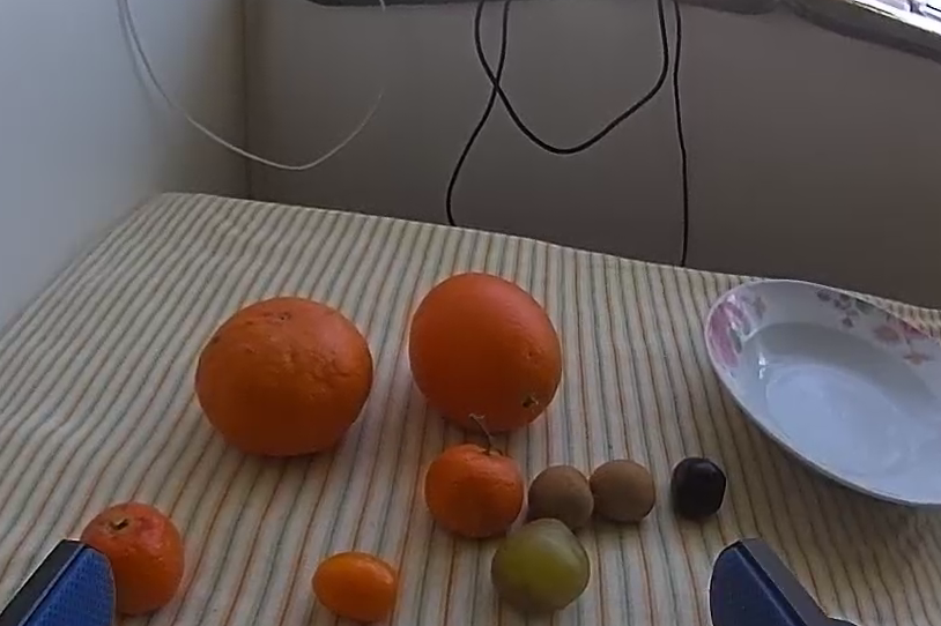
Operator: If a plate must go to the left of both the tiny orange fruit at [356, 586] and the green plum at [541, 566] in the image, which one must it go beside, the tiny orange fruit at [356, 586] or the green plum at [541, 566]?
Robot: The tiny orange fruit
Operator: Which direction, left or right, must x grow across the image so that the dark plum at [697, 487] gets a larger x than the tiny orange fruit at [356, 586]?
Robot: Right
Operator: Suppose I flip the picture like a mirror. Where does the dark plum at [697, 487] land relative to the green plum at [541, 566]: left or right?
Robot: Left
